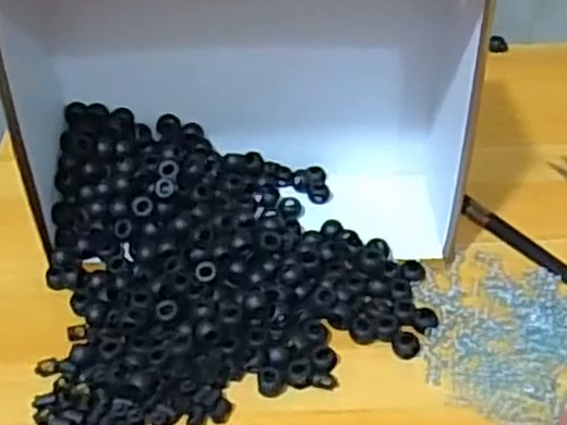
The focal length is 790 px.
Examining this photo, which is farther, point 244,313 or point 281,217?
point 281,217

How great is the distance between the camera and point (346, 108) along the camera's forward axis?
0.618m

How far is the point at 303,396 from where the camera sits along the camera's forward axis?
1.591 feet

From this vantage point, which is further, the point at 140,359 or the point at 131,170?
the point at 131,170

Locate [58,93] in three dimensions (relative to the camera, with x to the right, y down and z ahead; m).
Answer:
(-0.168, -0.089, 0.594)

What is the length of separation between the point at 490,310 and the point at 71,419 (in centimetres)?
27.6

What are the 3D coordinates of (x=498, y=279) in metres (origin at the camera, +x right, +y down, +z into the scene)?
(0.151, 0.047, 0.555)

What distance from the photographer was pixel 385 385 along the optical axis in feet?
1.615

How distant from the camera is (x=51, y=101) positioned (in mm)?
593

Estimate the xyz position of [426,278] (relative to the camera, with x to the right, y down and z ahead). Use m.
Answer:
(0.101, 0.046, 0.557)

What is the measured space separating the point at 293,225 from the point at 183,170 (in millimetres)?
93

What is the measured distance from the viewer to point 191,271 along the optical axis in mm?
540

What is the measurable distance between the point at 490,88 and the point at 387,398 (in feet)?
1.196

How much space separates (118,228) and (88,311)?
6.9 cm

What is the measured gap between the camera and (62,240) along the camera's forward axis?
573 mm

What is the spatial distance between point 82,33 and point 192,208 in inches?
5.75

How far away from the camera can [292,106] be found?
61.8 centimetres

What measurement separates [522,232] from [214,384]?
0.855 feet

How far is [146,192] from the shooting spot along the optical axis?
0.574 metres

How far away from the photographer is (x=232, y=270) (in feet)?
1.816
